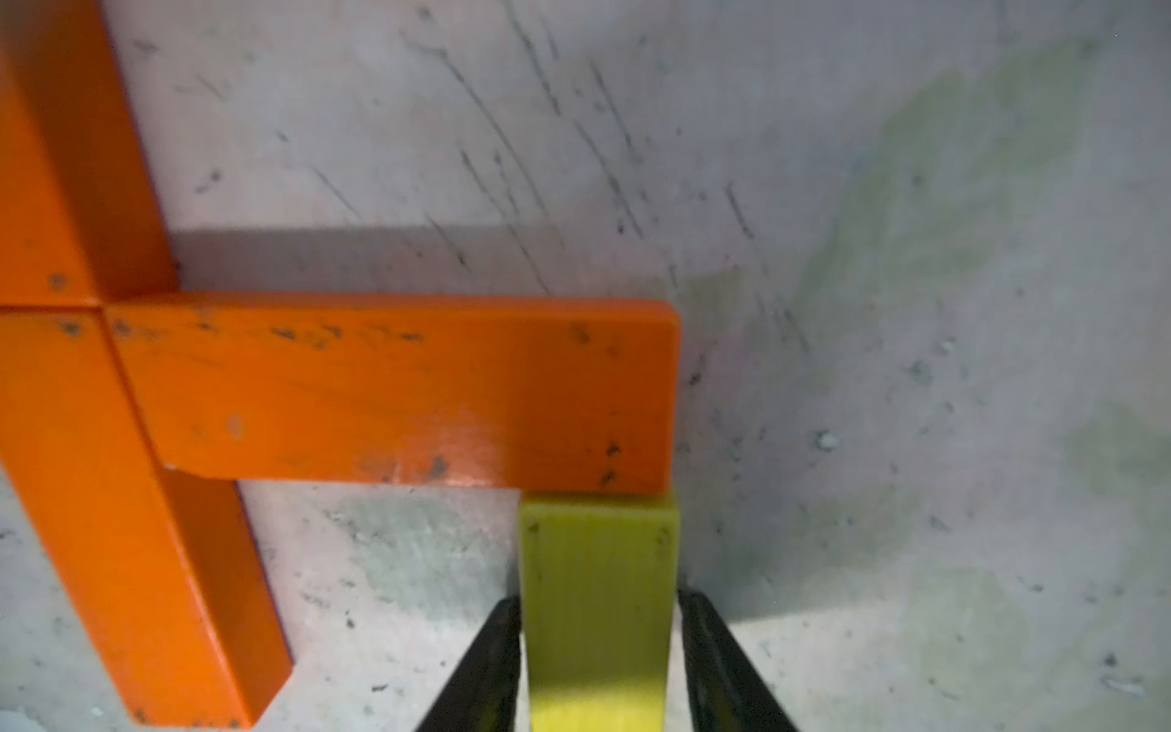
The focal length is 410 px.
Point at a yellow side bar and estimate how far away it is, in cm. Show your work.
Position in the image: (598, 558)
Opposite edges: (522, 612), (671, 612)
Size in the image = 671 - 522 = 149 px
Physical size ≈ 2.7 cm
Distance = focal length * physical size / size in the image = 410 * 2.7 / 149 = 7.4 cm
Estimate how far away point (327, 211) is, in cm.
7.2
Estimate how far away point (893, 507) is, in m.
0.085
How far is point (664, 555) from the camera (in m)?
0.072
